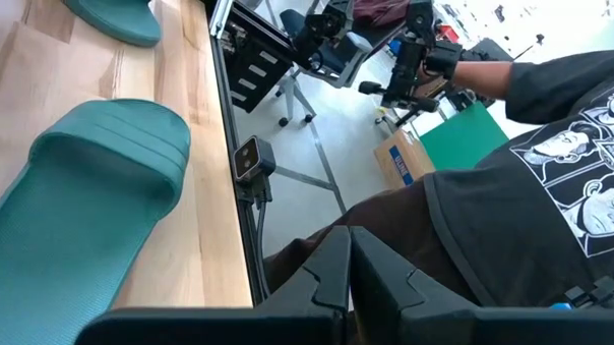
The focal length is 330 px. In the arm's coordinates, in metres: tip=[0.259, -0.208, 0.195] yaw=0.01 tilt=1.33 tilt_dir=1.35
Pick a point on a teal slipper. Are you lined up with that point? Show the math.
Teal slipper: pixel (89, 208)
Where the gripper would land if lowered vertically: below the picture
Gap right in the picture ≈ -0.082 m
Gap up in the picture ≈ 0.107 m
Picture right, in the arm's axes = (cos(yaw), sin(yaw)) = (cos(0.01), sin(0.01)) = (1.000, 0.010)
Picture up, in the arm's axes = (-sin(yaw), cos(yaw)) = (-0.010, 1.000)
Move = gap right × picture right + gap up × picture up = -0.082 × (1.000, 0.010) + 0.107 × (-0.010, 1.000) = (-0.083, 0.106) m
New position = tip + move = (0.259, -0.208) + (-0.083, 0.106) = (0.176, -0.102) m
Distance to move = √((-0.083)² + 0.106²) = 0.135 m
Lined up (within 0.02 m)? 0.135 ≥ 0.02, so no
